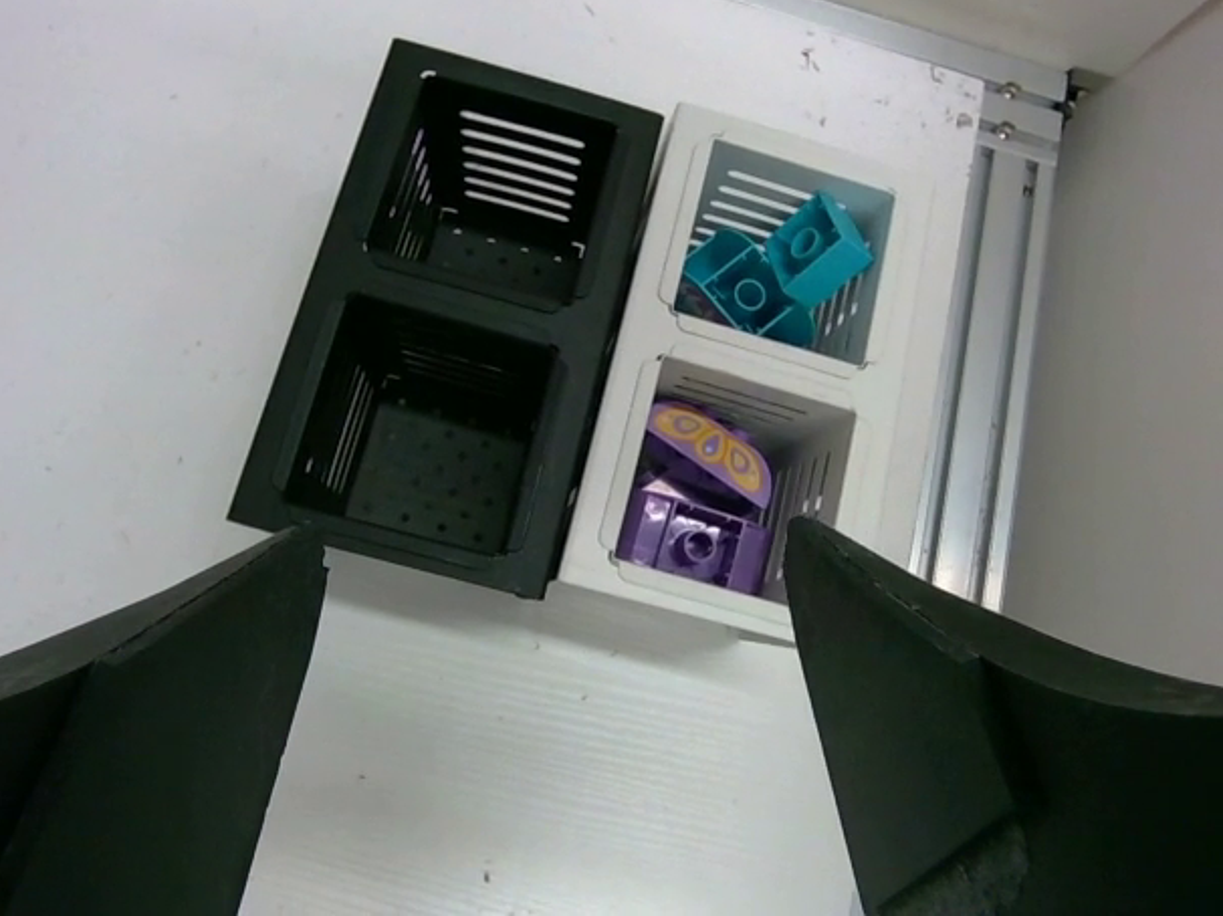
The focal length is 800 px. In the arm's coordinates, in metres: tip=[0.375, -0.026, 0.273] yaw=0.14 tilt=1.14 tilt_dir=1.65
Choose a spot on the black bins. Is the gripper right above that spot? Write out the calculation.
Black bins: pixel (598, 331)
Spot straight below the gripper: (524, 587)
Offset right in the picture ≈ 0.025 m
Offset up in the picture ≈ 0.089 m
Picture right, in the arm's axes = (cos(yaw), sin(yaw)) = (cos(0.14), sin(0.14)) = (0.990, 0.140)
Picture up, in the arm's axes = (-sin(yaw), cos(yaw)) = (-0.140, 0.990)
Move = offset right × picture right + offset up × picture up = 0.025 × (0.990, 0.140) + 0.089 × (-0.140, 0.990) = (0.012, 0.092) m
New position = tip + move = (0.375, -0.026) + (0.012, 0.092) = (0.387, 0.066) m
Length of the move = √(0.012² + 0.092²) = 0.093 m
Lined up (within 0.02 m)? 0.093 ≥ 0.02, so no
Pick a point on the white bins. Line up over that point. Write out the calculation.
White bins: pixel (897, 331)
Spot straight below the gripper: (524, 587)
Offset right in the picture ≈ 0.137 m
Offset up in the picture ≈ 0.094 m
Picture right, in the arm's axes = (cos(yaw), sin(yaw)) = (cos(0.14), sin(0.14)) = (0.990, 0.140)
Picture up, in the arm's axes = (-sin(yaw), cos(yaw)) = (-0.140, 0.990)
Move = offset right × picture right + offset up × picture up = 0.137 × (0.990, 0.140) + 0.094 × (-0.140, 0.990) = (0.122, 0.112) m
New position = tip + move = (0.375, -0.026) + (0.122, 0.112) = (0.497, 0.086) m
Length of the move = √(0.122² + 0.112²) = 0.166 m
Lined up already (within 0.02 m)? 0.166 ≥ 0.02, so no
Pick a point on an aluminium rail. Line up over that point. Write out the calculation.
Aluminium rail: pixel (981, 352)
Spot straight below the gripper: (524, 587)
Offset right in the picture ≈ 0.273 m
Offset up in the picture ≈ 0.146 m
Picture right, in the arm's axes = (cos(yaw), sin(yaw)) = (cos(0.14), sin(0.14)) = (0.990, 0.140)
Picture up, in the arm's axes = (-sin(yaw), cos(yaw)) = (-0.140, 0.990)
Move = offset right × picture right + offset up × picture up = 0.273 × (0.990, 0.140) + 0.146 × (-0.140, 0.990) = (0.250, 0.183) m
New position = tip + move = (0.375, -0.026) + (0.250, 0.183) = (0.625, 0.157) m
Length of the move = √(0.250² + 0.183²) = 0.310 m
Lined up already (within 0.02 m)? 0.310 ≥ 0.02, so no
